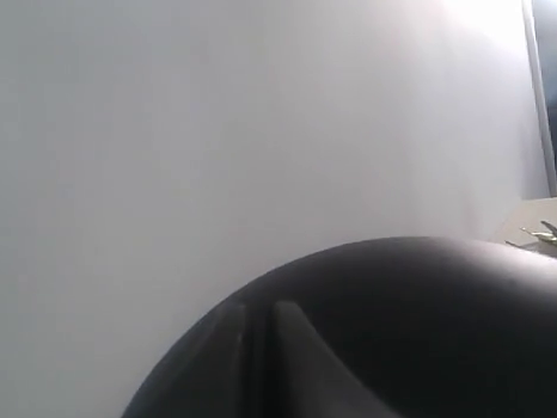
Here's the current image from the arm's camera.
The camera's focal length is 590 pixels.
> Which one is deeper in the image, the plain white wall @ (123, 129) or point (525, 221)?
Point (525, 221).
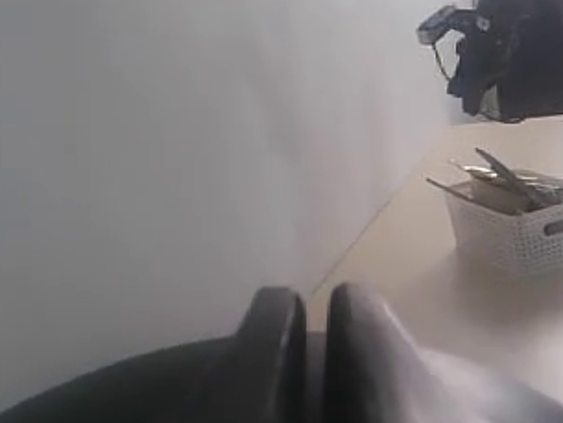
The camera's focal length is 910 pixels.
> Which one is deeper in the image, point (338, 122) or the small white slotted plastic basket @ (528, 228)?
Point (338, 122).
